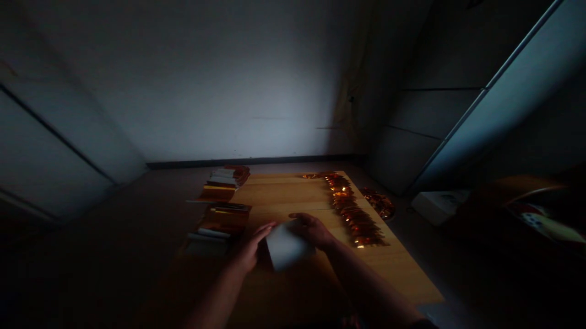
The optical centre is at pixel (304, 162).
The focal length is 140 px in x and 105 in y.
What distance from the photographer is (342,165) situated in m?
1.696

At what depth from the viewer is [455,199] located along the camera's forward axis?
39.09 inches

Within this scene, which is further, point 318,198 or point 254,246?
point 318,198

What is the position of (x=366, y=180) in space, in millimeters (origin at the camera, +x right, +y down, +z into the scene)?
(617, 233, 1434)

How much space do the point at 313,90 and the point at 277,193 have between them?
1359 mm

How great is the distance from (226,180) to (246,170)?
118 millimetres

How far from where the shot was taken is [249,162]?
1854 millimetres

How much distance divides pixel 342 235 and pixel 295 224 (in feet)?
0.478

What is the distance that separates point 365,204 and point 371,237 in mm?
156

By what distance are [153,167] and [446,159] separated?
2767mm

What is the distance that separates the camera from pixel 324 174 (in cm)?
74.5

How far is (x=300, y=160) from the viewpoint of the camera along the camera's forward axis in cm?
199.2

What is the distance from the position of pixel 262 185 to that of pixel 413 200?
1.189 m

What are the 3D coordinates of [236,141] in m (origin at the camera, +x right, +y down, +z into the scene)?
(-0.775, -0.315, 1.639)

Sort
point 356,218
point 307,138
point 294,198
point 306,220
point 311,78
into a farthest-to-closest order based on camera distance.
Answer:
point 307,138, point 311,78, point 294,198, point 356,218, point 306,220

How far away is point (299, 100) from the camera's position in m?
1.440

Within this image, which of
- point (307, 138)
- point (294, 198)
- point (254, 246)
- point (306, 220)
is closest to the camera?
point (254, 246)

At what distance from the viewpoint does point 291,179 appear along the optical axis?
2.315 feet

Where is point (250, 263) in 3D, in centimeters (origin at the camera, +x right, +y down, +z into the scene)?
(-11.4, 28.6, 30.6)

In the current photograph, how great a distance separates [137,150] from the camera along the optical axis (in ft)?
4.600

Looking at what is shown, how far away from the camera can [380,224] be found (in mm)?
462

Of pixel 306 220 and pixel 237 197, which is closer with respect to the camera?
pixel 306 220

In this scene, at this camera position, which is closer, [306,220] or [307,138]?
[306,220]
